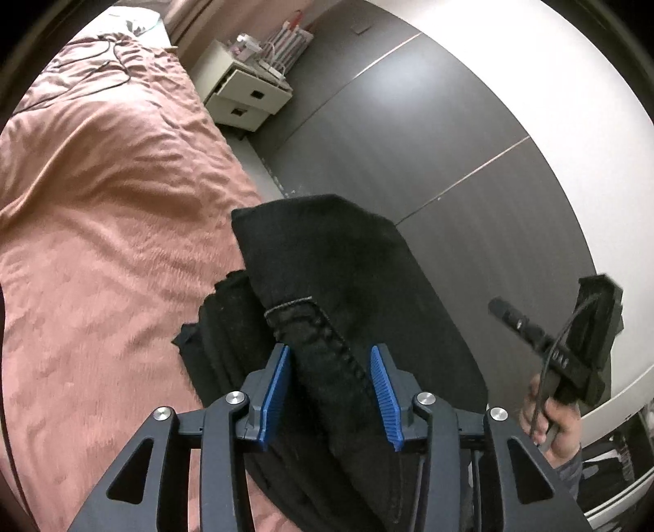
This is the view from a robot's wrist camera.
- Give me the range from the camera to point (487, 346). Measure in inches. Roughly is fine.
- 36 inches.
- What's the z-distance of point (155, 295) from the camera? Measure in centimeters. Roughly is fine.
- 17 centimeters.
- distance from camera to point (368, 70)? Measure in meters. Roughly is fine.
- 0.80 meters.
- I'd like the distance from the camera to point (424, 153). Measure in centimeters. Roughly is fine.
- 83 centimeters.
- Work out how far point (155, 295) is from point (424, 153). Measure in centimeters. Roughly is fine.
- 99 centimeters.
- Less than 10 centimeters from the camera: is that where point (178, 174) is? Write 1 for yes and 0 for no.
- 0
